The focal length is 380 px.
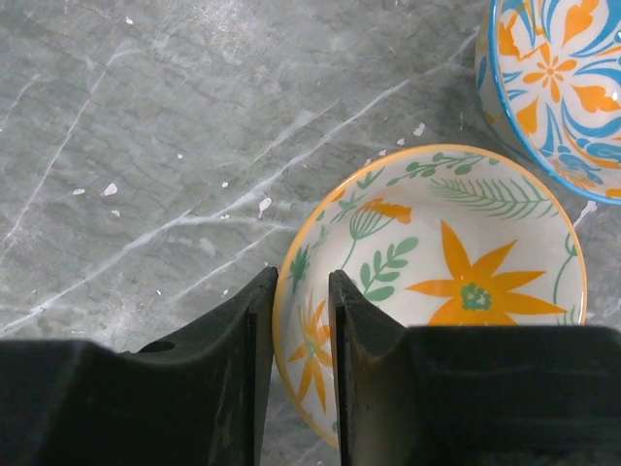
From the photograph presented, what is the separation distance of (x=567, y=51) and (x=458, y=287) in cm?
12.6

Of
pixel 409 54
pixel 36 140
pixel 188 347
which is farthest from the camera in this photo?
pixel 409 54

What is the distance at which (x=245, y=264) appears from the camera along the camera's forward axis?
179mm

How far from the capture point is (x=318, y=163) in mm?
179

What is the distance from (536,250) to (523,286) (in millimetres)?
17

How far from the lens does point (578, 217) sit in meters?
0.204

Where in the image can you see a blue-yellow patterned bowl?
(553, 87)

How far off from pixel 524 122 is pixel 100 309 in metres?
0.216

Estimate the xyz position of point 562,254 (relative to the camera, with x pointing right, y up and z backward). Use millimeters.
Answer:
(98, -10, -152)

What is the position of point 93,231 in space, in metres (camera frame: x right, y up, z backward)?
(-0.099, -0.001, -0.167)

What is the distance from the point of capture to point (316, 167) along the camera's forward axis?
0.179 meters

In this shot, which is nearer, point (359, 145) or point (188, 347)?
point (188, 347)

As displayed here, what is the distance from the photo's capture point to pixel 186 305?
176 millimetres

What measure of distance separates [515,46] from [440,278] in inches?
4.52

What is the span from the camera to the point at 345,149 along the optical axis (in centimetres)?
18.0

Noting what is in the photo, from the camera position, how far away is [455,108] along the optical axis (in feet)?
0.611

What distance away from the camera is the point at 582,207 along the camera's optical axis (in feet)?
0.669

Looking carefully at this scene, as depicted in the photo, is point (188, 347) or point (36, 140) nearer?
point (188, 347)
